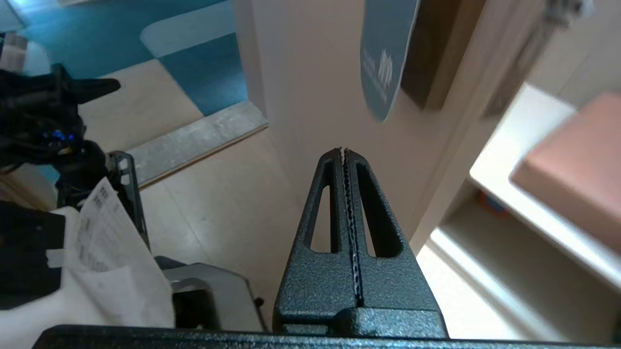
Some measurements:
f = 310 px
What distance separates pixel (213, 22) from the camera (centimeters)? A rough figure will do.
224 cm

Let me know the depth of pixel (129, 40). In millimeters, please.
2097 mm

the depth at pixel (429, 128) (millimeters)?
337 mm

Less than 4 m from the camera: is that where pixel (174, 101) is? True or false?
True

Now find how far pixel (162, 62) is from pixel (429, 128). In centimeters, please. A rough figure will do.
201 cm

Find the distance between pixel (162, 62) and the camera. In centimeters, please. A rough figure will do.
192 cm

